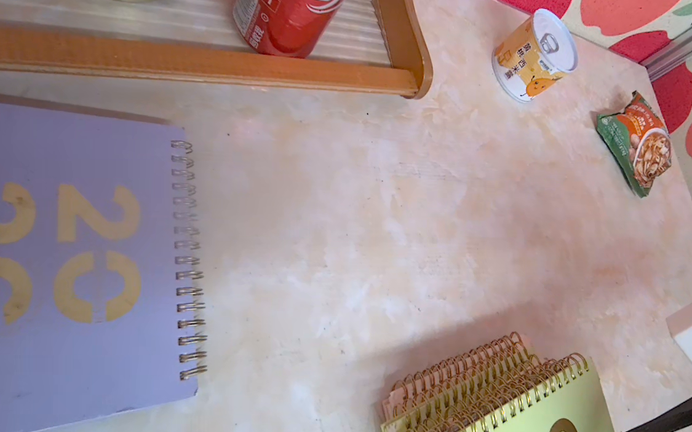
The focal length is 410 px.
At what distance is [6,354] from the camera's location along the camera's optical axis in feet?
0.67

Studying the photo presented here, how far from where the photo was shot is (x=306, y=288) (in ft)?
0.94

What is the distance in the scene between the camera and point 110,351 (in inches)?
8.62

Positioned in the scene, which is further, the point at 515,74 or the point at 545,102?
the point at 545,102

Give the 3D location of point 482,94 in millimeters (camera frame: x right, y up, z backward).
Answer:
(153, 127, -445)

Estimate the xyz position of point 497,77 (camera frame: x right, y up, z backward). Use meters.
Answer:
(0.179, 0.152, -0.465)

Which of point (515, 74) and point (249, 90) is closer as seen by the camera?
point (249, 90)

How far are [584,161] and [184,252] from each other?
1.566 feet

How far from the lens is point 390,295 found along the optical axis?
313 millimetres

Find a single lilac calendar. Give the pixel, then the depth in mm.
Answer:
[1, 259], 214 mm

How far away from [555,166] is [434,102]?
0.18m

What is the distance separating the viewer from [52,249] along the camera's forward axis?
0.734 ft

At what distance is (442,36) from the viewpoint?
445 mm

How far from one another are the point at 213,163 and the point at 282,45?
0.305 ft

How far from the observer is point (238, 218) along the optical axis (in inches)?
11.15

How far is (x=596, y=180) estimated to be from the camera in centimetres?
49.5

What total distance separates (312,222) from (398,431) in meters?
0.14

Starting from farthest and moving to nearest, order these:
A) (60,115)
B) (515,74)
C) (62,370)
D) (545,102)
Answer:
(545,102) → (515,74) → (60,115) → (62,370)
